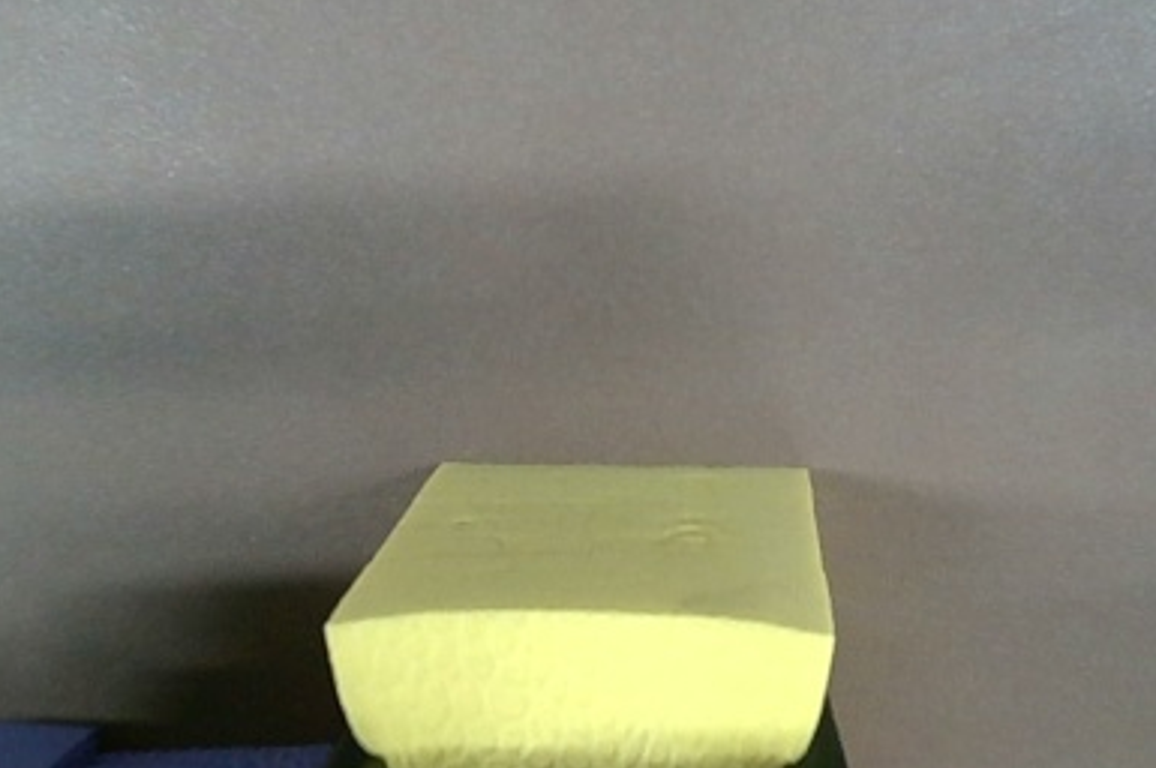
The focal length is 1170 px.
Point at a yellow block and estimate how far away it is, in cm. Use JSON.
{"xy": [581, 652], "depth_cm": 13.2}
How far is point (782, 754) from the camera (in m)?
0.135
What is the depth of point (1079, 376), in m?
0.184
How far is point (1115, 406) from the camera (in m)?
0.185
